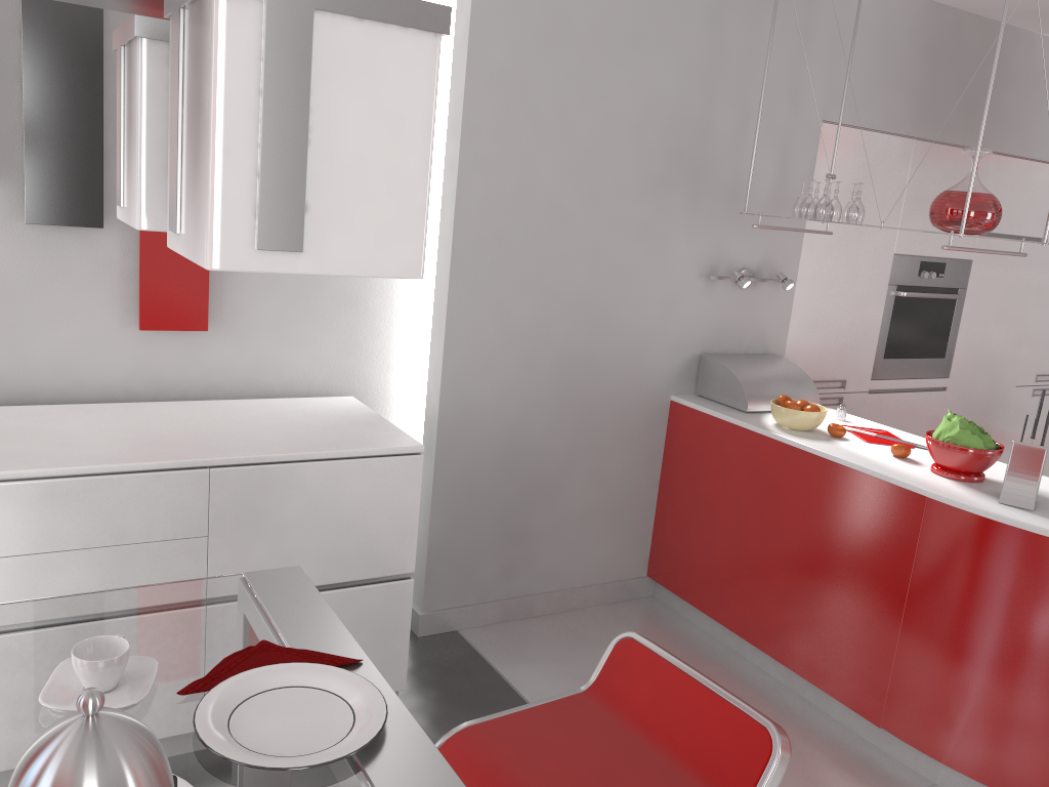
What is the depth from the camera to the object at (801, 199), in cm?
341.3
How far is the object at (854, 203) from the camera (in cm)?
331.0
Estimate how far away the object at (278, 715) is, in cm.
104.8
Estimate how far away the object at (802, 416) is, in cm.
333.8
